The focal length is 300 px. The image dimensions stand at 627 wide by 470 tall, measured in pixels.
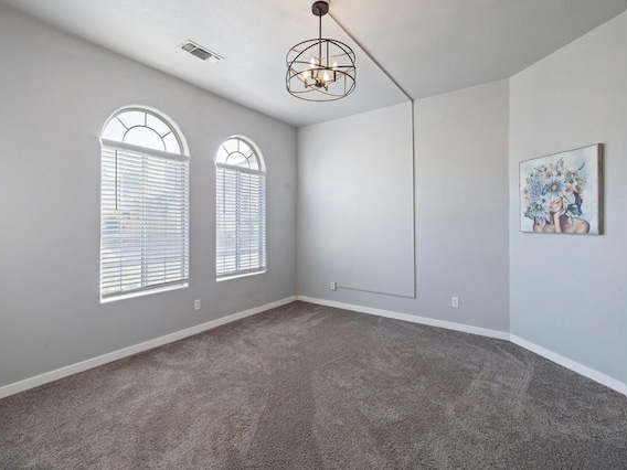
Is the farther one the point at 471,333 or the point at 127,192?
the point at 471,333

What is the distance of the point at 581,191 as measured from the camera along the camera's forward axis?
2740mm

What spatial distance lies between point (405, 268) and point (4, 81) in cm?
445

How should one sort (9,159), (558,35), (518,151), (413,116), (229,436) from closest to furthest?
(229,436), (9,159), (558,35), (518,151), (413,116)

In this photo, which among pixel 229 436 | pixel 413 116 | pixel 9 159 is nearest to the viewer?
pixel 229 436

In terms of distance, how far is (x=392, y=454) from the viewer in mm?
1764

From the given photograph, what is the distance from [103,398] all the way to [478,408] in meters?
2.80

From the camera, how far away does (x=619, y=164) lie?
2476 mm

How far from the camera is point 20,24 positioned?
2.33 m

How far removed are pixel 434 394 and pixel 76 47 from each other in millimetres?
4238

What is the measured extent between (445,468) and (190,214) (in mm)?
3298

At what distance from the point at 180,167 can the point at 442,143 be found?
3.26 m

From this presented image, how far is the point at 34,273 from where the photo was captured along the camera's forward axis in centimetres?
243

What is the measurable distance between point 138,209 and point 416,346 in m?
3.31

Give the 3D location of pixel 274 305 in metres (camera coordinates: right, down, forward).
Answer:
(-0.63, 1.12, 4.79)

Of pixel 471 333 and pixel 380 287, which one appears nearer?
pixel 471 333

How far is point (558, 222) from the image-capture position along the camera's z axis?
2.93 meters

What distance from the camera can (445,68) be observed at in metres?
3.26

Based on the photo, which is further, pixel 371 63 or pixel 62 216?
pixel 371 63

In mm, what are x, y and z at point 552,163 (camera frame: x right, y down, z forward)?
(2305, -688, 2969)

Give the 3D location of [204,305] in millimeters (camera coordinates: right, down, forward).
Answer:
(-1376, 884, 3769)

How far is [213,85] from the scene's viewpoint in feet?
11.8

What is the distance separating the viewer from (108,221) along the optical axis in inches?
114
